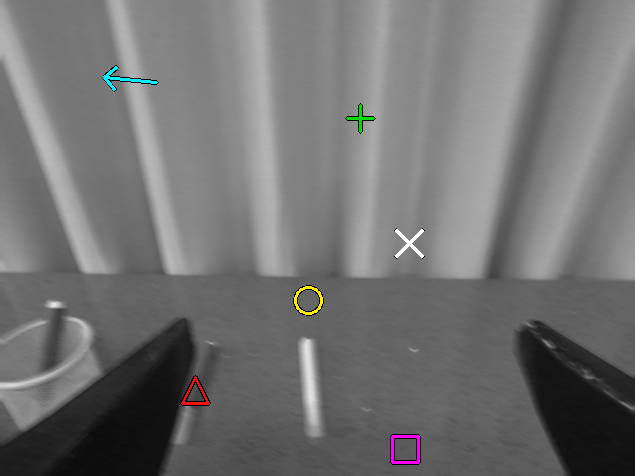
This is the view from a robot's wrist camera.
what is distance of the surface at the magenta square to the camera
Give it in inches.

~14.9 inches

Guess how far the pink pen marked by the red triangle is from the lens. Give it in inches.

~17.1 inches

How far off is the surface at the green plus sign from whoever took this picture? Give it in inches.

~21.0 inches

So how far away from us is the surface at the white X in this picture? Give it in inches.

~26.0 inches

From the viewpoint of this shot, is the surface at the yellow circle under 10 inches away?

no

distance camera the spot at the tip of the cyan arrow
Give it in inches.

~21.1 inches

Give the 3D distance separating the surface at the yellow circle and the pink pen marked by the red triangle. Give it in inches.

~8.3 inches

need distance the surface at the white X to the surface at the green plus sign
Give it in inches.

~9.2 inches

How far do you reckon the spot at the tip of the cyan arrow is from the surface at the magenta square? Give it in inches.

~23.2 inches

